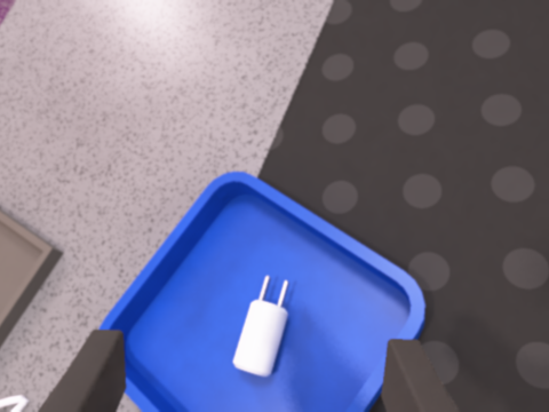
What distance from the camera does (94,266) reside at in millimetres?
371

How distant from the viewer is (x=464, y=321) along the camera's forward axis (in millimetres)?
289

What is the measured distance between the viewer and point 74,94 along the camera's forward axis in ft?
1.457

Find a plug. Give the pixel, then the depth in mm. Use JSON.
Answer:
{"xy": [262, 333], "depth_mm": 290}

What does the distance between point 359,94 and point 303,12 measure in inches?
3.76

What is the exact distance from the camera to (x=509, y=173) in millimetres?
313

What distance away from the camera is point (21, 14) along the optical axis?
20.05 inches

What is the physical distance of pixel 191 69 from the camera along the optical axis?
1.365 ft

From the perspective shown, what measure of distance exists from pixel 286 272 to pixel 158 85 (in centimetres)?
20.5

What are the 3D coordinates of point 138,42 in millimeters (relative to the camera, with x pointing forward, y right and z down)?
(445, -123, -148)

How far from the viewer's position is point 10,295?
14.92 inches

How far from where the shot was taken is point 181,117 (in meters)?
0.400

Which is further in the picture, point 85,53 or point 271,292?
point 85,53

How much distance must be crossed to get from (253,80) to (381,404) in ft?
0.825

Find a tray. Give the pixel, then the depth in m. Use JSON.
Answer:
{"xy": [217, 291], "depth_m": 0.333}

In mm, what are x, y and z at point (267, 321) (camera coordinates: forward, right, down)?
(292, -4, 68)

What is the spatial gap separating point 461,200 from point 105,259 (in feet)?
0.837

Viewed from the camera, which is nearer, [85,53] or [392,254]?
[392,254]

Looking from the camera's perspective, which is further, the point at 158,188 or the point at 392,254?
the point at 158,188
